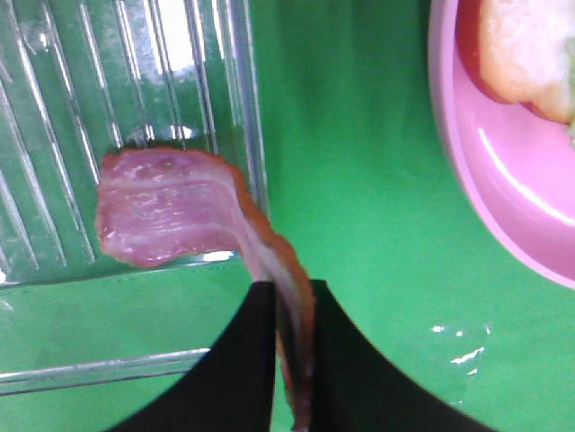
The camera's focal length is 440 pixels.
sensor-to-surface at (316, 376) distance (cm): 9.8
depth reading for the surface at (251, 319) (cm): 9.5
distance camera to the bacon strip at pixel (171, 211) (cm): 16.9
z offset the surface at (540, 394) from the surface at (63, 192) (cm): 8.2
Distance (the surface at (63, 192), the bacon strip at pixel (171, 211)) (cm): 4.0
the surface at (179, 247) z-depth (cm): 17.7
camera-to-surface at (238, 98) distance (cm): 15.8
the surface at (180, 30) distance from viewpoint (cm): 14.6
